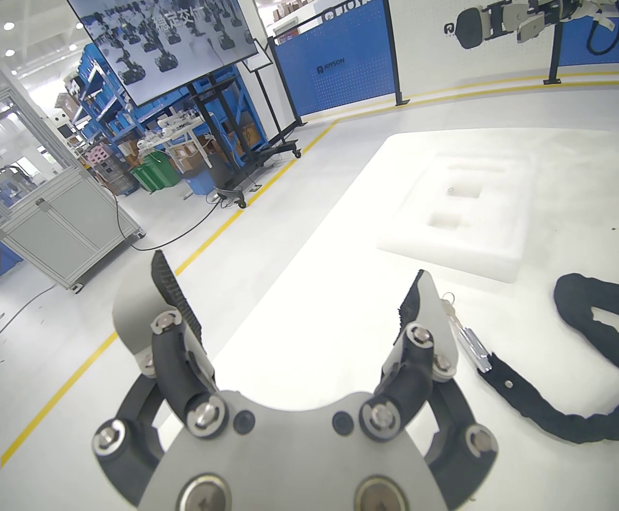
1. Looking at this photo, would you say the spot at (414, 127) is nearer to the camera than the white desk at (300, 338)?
no
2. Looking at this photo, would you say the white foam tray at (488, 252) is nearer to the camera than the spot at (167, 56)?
yes
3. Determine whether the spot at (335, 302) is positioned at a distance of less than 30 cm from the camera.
no
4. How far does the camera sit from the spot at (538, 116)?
157.2 cm
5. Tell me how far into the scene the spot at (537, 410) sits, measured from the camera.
19.1 cm
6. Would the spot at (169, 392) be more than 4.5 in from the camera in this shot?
no
